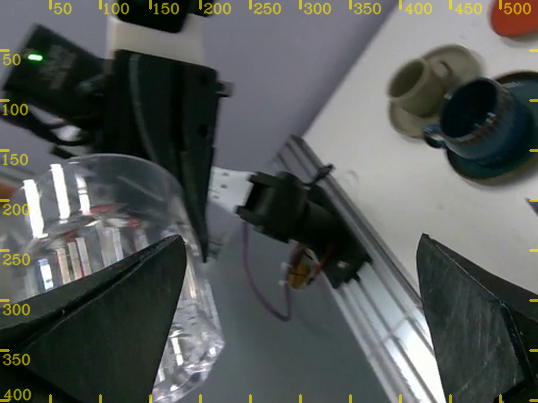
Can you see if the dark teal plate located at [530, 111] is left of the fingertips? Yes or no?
no
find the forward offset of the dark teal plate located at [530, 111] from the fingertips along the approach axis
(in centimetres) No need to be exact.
28 cm
